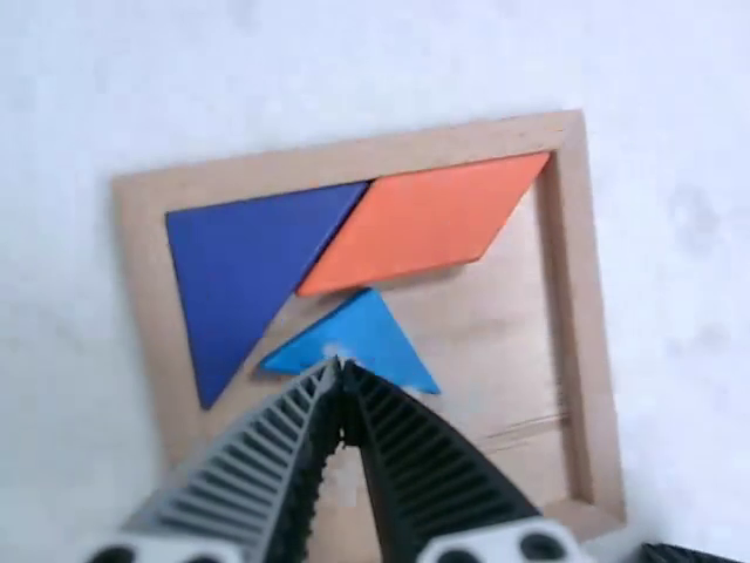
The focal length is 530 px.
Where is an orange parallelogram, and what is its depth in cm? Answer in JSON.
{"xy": [428, 224], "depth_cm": 13.6}
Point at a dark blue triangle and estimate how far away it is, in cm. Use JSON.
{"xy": [240, 264], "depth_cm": 12.8}
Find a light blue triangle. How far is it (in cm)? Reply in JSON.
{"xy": [365, 334], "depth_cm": 14.0}
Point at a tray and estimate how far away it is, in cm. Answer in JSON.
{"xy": [577, 294], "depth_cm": 15.0}
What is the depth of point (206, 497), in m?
0.084
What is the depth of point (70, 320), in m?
0.131
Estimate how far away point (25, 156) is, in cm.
12.8
